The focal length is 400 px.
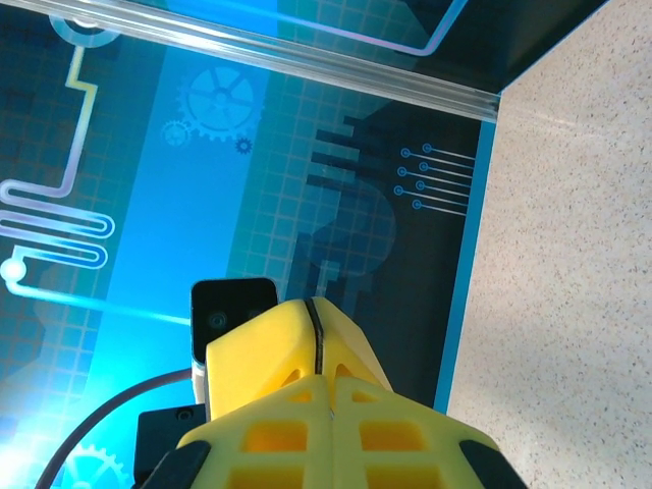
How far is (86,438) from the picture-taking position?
66.6 centimetres

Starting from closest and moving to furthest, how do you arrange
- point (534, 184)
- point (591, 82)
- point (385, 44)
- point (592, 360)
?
1. point (592, 360)
2. point (591, 82)
3. point (534, 184)
4. point (385, 44)

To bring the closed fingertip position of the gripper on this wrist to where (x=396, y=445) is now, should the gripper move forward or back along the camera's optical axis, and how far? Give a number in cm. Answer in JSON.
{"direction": "back", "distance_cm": 2.0}

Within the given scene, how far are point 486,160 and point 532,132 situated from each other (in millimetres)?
153

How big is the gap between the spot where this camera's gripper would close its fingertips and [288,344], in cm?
1.6

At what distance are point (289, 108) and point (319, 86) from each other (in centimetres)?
7.1

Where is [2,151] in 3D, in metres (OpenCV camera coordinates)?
(-0.563, -0.169, 0.683)

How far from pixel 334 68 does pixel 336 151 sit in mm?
150

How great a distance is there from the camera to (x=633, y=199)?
366mm

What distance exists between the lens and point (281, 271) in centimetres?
71.9

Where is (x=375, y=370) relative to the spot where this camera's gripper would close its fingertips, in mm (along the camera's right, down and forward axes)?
(11, -2, 12)

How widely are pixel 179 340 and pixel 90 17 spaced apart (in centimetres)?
59.0

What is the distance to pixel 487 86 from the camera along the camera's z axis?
723 mm

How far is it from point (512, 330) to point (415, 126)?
0.423 m

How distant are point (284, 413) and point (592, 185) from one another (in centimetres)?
46.5

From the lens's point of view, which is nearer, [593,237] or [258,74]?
[593,237]

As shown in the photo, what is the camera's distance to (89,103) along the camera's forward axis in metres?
0.705

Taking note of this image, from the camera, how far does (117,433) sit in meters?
0.670

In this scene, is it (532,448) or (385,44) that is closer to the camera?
(532,448)

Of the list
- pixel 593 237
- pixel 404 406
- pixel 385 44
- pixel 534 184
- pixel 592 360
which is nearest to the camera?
pixel 404 406

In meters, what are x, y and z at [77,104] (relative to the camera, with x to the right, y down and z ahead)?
(-0.444, -0.257, 0.703)

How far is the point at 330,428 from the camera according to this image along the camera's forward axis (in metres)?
0.067

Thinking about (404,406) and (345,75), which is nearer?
(404,406)

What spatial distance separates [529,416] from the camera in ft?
1.458

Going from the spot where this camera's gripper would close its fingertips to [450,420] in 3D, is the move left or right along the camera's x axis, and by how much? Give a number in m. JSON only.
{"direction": "right", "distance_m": 0.020}

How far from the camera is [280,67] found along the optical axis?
0.730 metres

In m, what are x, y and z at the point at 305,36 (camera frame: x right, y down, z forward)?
(-0.039, -0.367, 0.685)
